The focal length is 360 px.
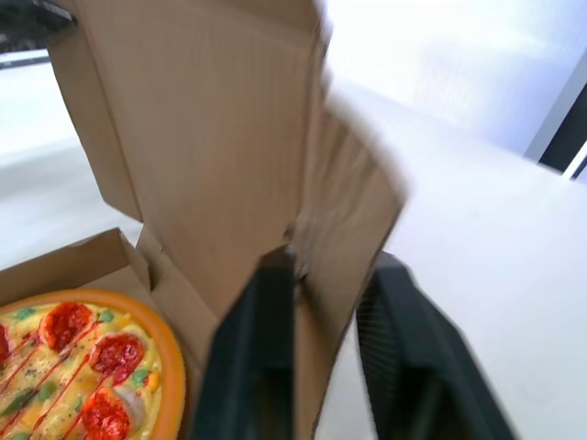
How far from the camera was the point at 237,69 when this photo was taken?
0.299 ft

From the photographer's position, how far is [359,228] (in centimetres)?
6.8

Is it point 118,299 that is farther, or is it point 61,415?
point 118,299

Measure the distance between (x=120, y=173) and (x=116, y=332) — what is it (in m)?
0.104

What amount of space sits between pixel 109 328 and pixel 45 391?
4.3 cm

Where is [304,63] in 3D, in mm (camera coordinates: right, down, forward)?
(2, -31, 71)

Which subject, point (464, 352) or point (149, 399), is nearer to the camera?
point (464, 352)

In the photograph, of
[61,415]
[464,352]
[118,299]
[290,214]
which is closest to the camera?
[464,352]

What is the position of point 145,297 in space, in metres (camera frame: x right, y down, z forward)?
(-0.110, 0.057, 0.265)

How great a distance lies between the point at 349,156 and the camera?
6.6 centimetres

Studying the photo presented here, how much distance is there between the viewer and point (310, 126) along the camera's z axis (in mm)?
78

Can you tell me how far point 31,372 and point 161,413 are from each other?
0.079m

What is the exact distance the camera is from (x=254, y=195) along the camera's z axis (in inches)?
4.30

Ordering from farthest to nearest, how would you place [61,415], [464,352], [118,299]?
[118,299] → [61,415] → [464,352]

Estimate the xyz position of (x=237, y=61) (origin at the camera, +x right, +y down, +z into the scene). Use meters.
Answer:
(-0.014, -0.040, 0.090)

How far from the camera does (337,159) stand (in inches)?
2.73

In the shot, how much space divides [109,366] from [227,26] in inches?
7.83

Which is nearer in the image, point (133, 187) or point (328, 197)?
point (328, 197)

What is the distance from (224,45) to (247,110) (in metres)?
0.017

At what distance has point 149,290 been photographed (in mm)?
265

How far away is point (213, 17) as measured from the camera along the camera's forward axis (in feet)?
0.295

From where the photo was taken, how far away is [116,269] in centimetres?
27.9

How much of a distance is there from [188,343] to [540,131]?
0.701 metres
